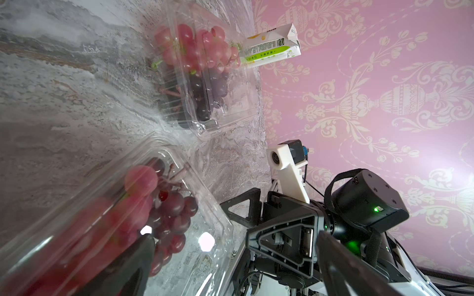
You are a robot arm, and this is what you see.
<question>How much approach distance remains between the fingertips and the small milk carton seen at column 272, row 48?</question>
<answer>0.302 metres</answer>
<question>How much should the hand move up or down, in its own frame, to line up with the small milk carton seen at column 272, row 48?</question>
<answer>Up: 0.099 metres</answer>
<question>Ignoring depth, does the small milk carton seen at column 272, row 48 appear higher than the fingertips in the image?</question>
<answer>Yes</answer>
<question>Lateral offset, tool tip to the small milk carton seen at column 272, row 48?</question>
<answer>Right: 0.072 metres</answer>
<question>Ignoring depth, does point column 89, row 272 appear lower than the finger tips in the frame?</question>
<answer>Yes</answer>
